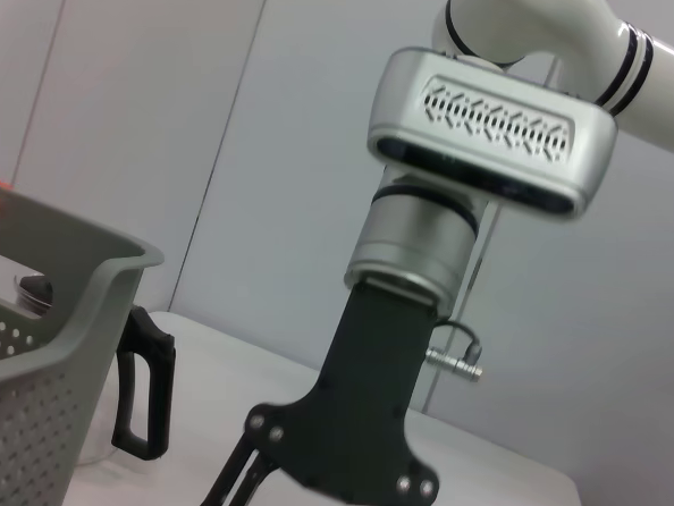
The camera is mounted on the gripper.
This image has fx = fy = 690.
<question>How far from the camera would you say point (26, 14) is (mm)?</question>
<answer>556 millimeters</answer>
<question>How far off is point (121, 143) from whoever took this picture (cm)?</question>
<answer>74.5 centimeters</answer>
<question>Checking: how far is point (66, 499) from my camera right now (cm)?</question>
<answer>46.4 centimeters</answer>
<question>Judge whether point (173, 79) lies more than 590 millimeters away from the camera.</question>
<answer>Yes</answer>
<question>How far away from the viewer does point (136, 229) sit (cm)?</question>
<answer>83.6 centimeters</answer>
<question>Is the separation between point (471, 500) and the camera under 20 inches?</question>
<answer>No</answer>
